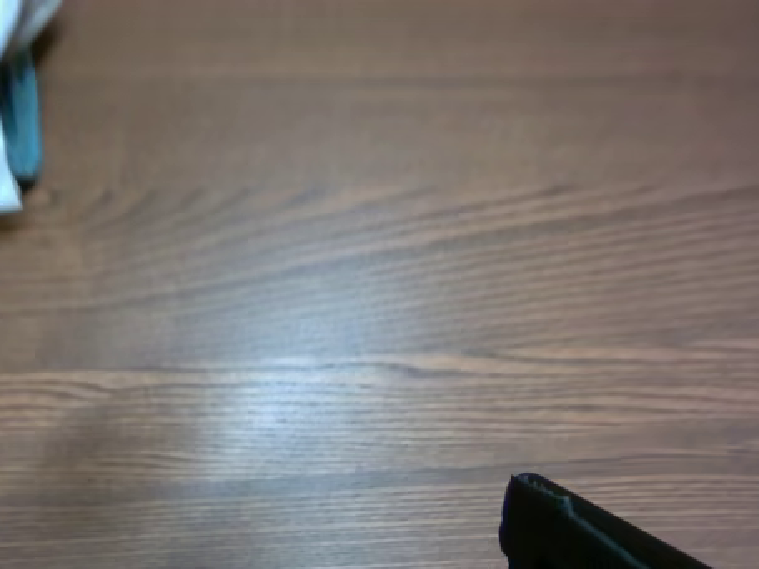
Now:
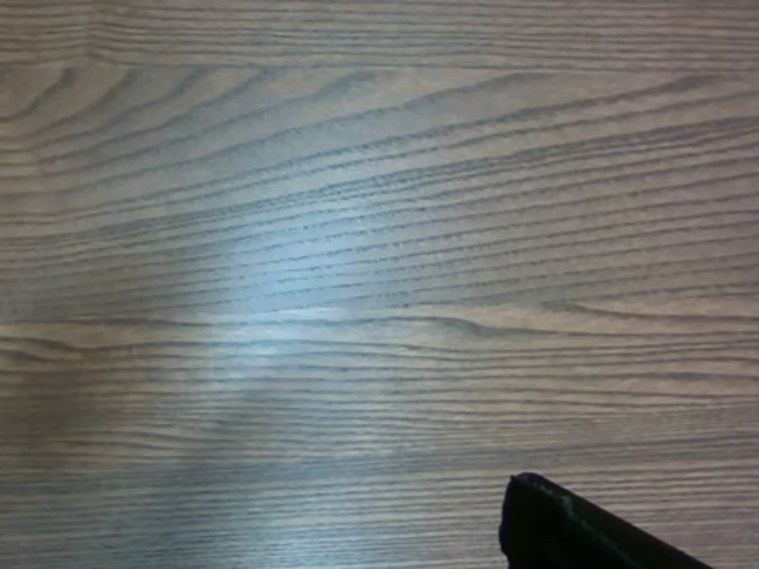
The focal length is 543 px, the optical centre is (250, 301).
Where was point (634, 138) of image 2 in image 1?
[523, 229]
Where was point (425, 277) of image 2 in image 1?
[371, 332]
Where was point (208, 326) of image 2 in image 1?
[206, 372]
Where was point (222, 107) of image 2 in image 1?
[216, 214]
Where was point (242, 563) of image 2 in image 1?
[235, 565]
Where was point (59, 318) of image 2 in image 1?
[94, 366]
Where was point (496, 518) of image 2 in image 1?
[444, 527]
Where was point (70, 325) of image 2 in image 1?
[102, 371]
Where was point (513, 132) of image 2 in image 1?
[430, 227]
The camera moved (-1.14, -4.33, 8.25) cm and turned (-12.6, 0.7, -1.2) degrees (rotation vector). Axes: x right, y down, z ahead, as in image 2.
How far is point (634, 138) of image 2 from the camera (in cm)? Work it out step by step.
Same point in image 1: (523, 229)
Lens distortion: small
Corrected for the turn = (523, 229) rotated by (12.6, -0.7, 1.2) degrees = (532, 109)
Shift in x = 532 − 634 = -102 px
Pixels from centre = 532 − 250 = 282 px
Depth = (focal length × move right − pixels from centre × move ahead) / shift = (543 × (-1.14) − 282 × 8.25) / (-102) = (-619.02 − 2326.5) / (-102) = -2945.52 / (-102) = 28.9 cm
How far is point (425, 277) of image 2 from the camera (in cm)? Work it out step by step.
Same point in image 1: (371, 332)
Lens distortion: small
Corrected for the turn = (371, 332) rotated by (12.6, -0.7, 1.2) degrees = (366, 214)
Shift in y = 214 − 277 = -63 px
Pixels from centre = 214 − 301 = -87 px
Depth = (focal length × move down − pixels from centre × move ahead) / shift = (543 × (-4.33) − (-87) × 8.25) / (-63) = (-2351.19 − (-717.75)) / (-63) = -1633.44 / (-63) = 25.9 cm
